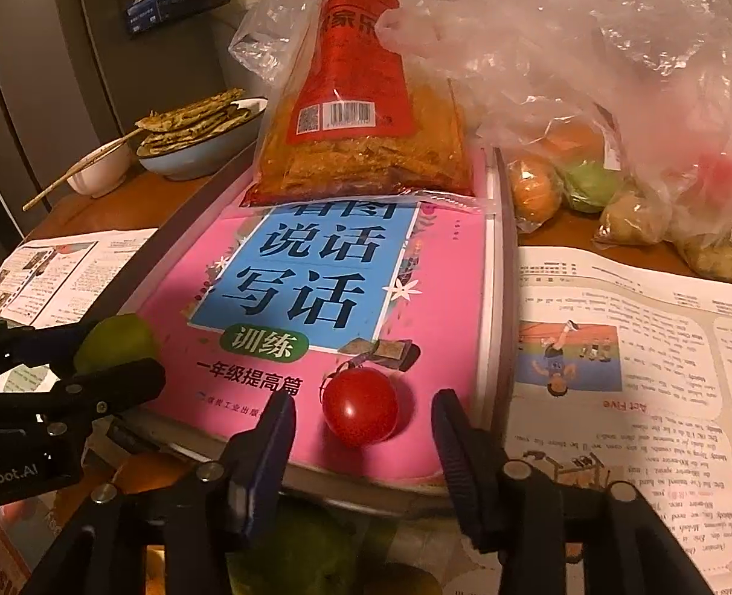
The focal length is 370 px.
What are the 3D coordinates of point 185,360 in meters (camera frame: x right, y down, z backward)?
(-0.098, 0.034, -0.183)

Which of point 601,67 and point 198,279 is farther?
point 198,279

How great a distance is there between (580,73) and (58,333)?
1.122 feet

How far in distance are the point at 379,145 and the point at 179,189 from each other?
264mm

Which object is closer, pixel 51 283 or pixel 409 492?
pixel 409 492

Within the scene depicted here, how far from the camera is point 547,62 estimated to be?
181mm

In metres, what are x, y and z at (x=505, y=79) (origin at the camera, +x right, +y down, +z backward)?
(0.092, -0.144, -0.201)

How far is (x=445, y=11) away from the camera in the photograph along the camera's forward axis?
212 millimetres

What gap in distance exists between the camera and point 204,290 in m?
0.22

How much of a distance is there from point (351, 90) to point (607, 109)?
0.18m

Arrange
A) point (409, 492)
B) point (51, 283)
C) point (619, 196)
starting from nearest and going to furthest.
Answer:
point (409, 492)
point (619, 196)
point (51, 283)

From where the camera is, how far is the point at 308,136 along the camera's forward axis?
0.25 m

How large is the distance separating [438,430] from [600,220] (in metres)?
0.21

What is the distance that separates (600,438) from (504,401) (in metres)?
0.06

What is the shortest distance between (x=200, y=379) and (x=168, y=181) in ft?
1.13

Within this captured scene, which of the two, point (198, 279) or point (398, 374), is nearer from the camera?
point (398, 374)

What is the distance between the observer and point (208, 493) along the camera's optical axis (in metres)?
0.07

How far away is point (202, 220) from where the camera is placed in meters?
0.27

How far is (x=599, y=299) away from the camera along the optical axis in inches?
7.16

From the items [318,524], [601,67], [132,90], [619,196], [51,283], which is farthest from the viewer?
[132,90]

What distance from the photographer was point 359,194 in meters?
0.26

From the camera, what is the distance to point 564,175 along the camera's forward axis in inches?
8.76

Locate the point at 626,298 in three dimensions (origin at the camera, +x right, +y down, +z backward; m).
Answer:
(0.154, 0.000, -0.181)
